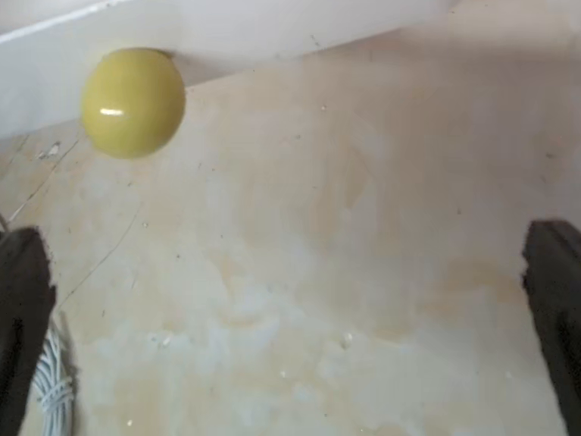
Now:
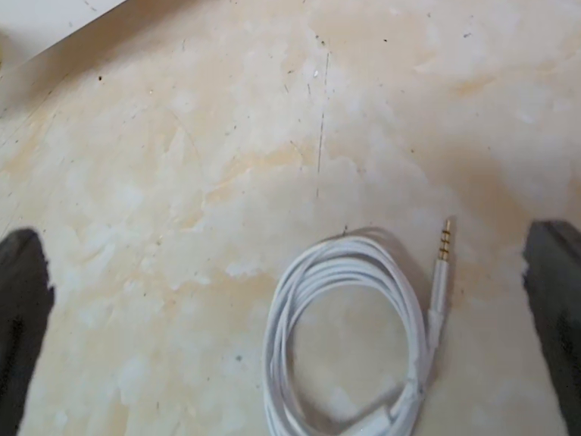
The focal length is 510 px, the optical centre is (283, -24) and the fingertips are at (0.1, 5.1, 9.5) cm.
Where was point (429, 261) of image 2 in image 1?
out of view
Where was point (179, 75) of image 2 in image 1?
[366, 98]
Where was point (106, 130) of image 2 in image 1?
[260, 142]
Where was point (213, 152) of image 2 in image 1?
[425, 238]
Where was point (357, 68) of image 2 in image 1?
out of view
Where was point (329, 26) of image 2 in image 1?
out of view
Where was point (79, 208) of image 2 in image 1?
[226, 243]
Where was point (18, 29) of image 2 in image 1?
[207, 55]
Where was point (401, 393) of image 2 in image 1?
out of view
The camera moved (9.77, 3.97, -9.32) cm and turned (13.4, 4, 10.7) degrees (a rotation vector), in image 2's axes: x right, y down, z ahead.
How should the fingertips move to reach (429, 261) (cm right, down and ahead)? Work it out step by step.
In image 1: out of view, so can't triangulate
Depth ≈ 19.7 cm
Right of the camera ≈ 5.7 cm
Down from the camera ≈ 10.3 cm
From the fingertips = (right, down, depth) − fingertips = (5.7, 10.3, 19.7) − (0.1, 5.1, 9.5) = (5.6, 5.2, 10.2) cm
Would the fingertips close on that exact spot? no
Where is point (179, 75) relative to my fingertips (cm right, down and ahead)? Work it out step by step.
In image 1: (366, 98)
Lens distortion: small
With the camera's turn undone = (366, 98) rotated by (-13.4, -4, -10.7) degrees = (370, 215)
Shift in x = 370 − 179 = 191 px
Pixels from centre = 370 − 283 = 87 px
Depth = (focal length × move right − pixels from centre × move ahead) ÷ shift = (510 × 9.77 − 87 × (-9.32)) ÷ 191 = (4982.7 − (-810.84)) ÷ 191 = 5793.54 ÷ 191 = 30.3 cm
Right of the camera ≈ -6.2 cm
Down from the camera ≈ 5.5 cm
From the fingertips = (right, down, depth) − fingertips = (-6.2, 5.5, 30.3) − (0.1, 5.1, 9.5) = (-6.3, 0.4, 20.8) cm
Would the fingertips close on that exact spot? no
